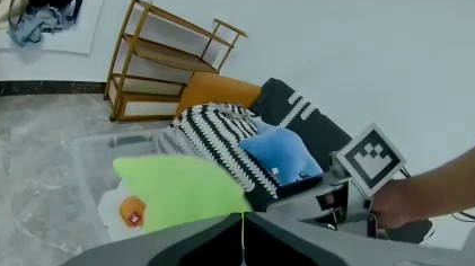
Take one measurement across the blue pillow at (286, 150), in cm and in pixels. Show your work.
Actual size ≈ 18.4 cm
Endpoints: (268, 170), (299, 137)
Size in pixels = √((299 − 268)² + (170 − 137)²) = 45 px
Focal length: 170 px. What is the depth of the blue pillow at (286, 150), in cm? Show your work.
Distance from the camera = focal length × actual size / size in pixels = 170 × 18.4 / 45 = 69.5 cm
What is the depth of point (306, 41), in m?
1.071
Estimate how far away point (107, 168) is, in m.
0.582
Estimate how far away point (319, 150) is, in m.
1.005
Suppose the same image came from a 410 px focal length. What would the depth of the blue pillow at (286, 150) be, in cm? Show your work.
Distance from the camera = focal length × actual size / size in pixels = 410 × 18.4 / 45 = 167.6 cm
